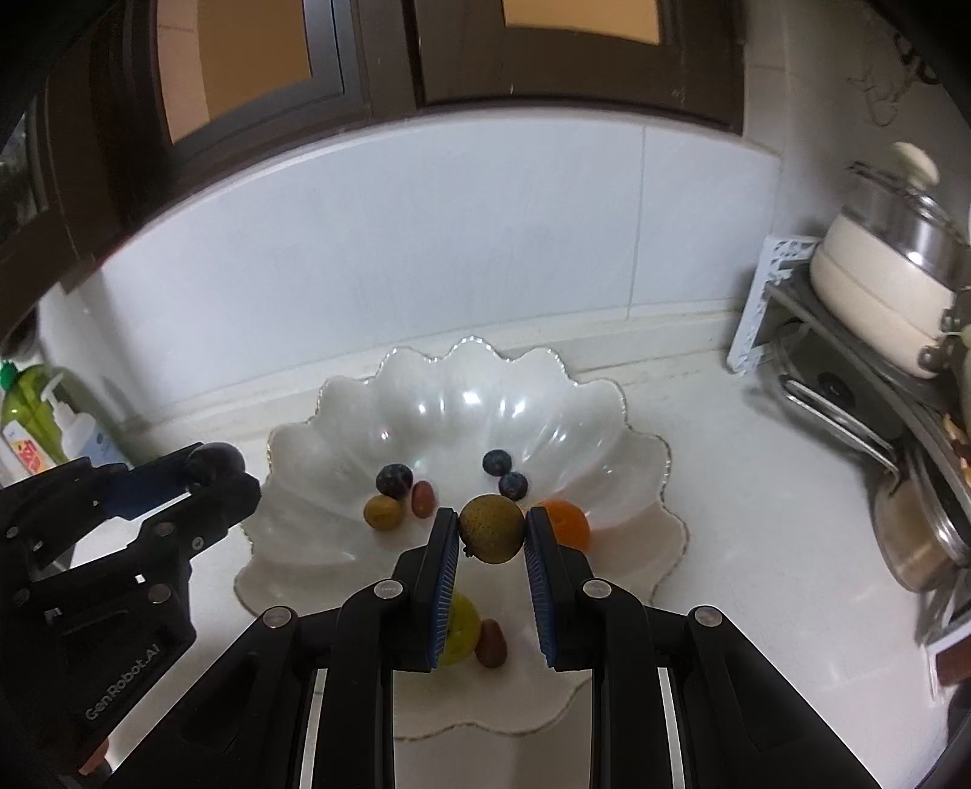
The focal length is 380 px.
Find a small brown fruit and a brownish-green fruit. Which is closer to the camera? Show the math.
Small brown fruit: pixel (381, 510), depth ≈ 25.1 cm
Brownish-green fruit: pixel (491, 527), depth ≈ 10.9 cm
Compare the depths: 10.9 < 25.1
Answer: brownish-green fruit
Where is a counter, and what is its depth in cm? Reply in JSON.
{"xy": [758, 485], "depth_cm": 26.4}
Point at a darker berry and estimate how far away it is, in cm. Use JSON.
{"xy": [394, 478], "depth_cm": 26.7}
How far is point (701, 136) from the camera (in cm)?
22.2
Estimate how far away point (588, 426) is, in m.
0.27
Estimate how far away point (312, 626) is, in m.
0.06
